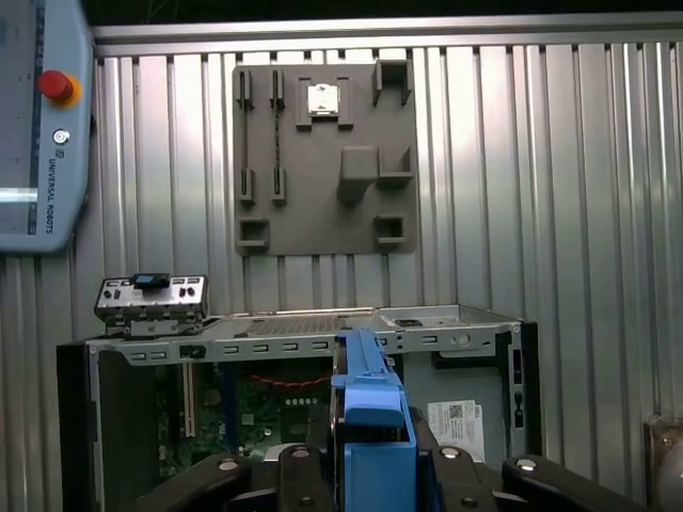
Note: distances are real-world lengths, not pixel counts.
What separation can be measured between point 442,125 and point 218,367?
14.80 inches

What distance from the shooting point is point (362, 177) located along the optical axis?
343 mm

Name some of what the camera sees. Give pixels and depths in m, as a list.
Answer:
- teach pendant (38, 118): 0.447 m
- grey power-supply box (460, 411): 0.330 m

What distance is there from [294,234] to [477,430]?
0.899ft

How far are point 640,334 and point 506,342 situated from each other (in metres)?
0.293

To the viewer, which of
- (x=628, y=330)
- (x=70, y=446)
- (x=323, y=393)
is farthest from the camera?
(x=628, y=330)

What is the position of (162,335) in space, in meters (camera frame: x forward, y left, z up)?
(0.351, 0.149, -0.062)

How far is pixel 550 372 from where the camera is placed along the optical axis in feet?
1.623

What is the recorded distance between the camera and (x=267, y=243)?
469mm

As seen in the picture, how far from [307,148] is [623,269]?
0.400m

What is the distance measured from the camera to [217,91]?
487 mm

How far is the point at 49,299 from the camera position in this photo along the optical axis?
47.8cm

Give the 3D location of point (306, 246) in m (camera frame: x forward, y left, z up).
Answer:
(0.480, 0.039, 0.017)

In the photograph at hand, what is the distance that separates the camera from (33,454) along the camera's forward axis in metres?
0.477

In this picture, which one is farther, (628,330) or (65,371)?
(628,330)

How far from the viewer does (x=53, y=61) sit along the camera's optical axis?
447 mm

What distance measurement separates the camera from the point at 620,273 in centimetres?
49.9

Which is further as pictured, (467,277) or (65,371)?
(467,277)
